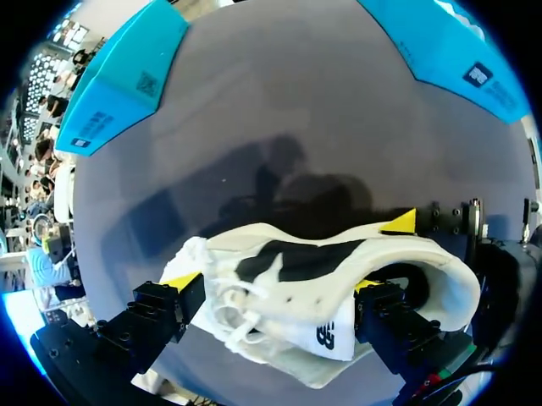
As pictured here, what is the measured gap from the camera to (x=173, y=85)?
22.3 centimetres

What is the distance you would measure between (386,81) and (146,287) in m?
0.30

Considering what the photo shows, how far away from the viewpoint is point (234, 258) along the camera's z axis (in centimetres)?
12.6

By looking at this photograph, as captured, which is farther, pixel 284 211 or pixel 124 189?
pixel 124 189

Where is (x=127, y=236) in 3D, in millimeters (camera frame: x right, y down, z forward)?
(-258, 53, 247)

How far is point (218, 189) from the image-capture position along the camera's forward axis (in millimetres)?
199

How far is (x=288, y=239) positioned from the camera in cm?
16.3

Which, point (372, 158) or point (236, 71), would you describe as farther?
point (236, 71)

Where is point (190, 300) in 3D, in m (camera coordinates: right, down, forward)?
(-0.045, 0.054, 0.086)

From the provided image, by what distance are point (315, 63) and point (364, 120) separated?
0.10m

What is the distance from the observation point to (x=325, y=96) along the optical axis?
170mm

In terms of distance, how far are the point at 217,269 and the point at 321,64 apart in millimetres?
256

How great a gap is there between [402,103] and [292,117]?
145 mm

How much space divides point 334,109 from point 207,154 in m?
0.16

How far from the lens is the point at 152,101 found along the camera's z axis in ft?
0.70

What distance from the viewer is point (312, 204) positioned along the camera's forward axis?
0.577ft

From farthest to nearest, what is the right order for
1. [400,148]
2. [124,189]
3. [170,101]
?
[124,189] → [170,101] → [400,148]

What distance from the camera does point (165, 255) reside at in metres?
0.22

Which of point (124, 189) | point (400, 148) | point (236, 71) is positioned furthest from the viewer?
point (124, 189)

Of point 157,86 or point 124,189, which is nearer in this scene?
point 157,86

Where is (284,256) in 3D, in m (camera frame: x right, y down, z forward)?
(0.010, 0.033, 0.115)

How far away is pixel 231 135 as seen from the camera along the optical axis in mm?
195

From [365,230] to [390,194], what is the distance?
0.05 m
